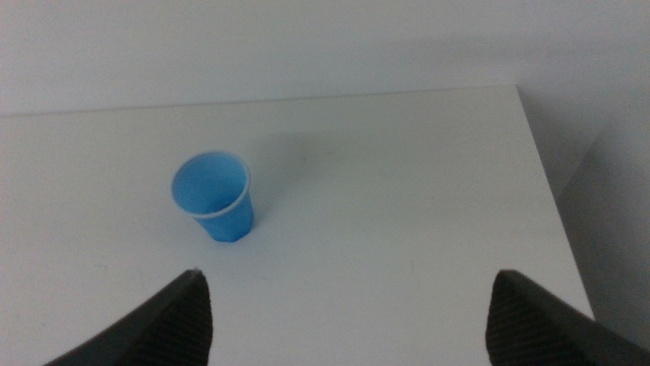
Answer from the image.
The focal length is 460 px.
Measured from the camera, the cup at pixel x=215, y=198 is 0.477 m away.
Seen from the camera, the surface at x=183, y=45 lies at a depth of 0.497 m.
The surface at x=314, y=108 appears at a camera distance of 0.573 m.
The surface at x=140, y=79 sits 0.539 m from the camera.
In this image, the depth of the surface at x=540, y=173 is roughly 0.497 m.
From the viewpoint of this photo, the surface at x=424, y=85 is 0.566 m away.
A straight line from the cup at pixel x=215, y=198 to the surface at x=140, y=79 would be 0.181 m long.
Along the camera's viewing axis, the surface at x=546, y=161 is 0.695 m out.
